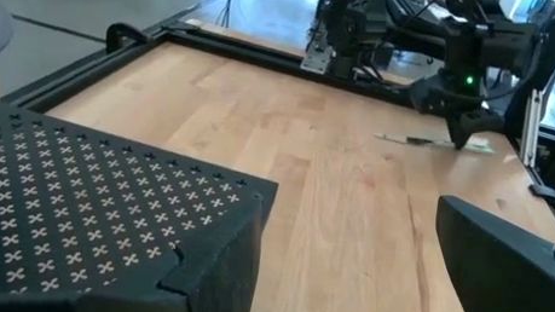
- How far does the arm still need to advance before the fingertips are even with the rack seen at x=68, y=211?
- About 8.6 cm.
- Sideways distance, fingertips to the rack seen at x=68, y=211?
- Looks like 14.1 cm to the left.
- How big a vertical shift, in the gripper frame, aims the gripper at the rack seen at x=68, y=211?
- 5.1 cm down.
